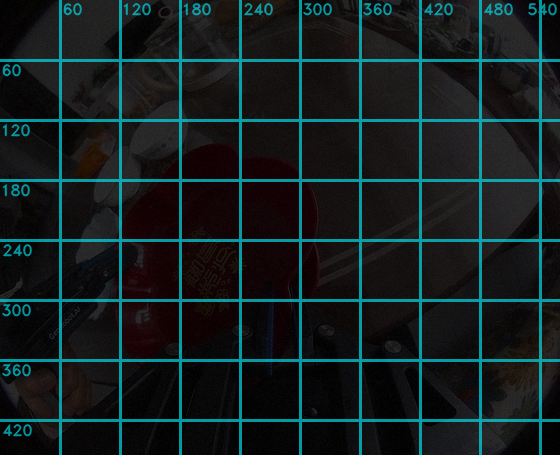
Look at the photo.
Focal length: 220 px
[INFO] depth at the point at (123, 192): 0.28 m
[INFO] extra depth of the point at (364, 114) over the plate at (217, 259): 0.07 m
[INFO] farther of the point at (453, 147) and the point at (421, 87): the point at (421, 87)
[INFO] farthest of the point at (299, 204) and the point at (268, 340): the point at (299, 204)
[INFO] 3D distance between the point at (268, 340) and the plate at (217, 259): 0.10 m
